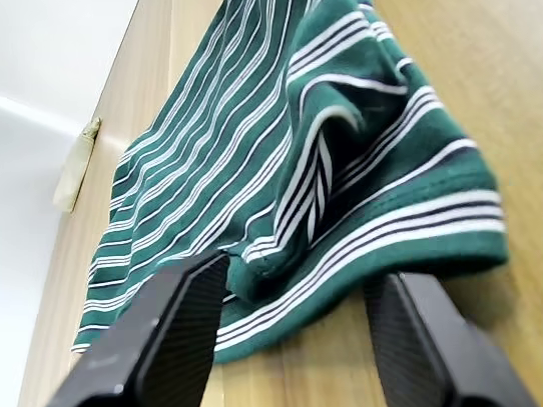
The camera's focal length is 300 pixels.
Between the spot at pixel (473,89) and the spot at pixel (50,26), the one more in the foreground is the spot at pixel (473,89).
The spot at pixel (403,160) lies at roughly 8 centimetres from the camera.
A string stretched from the spot at pixel (50,26) to the spot at pixel (63,42) would measure 4 centimetres.
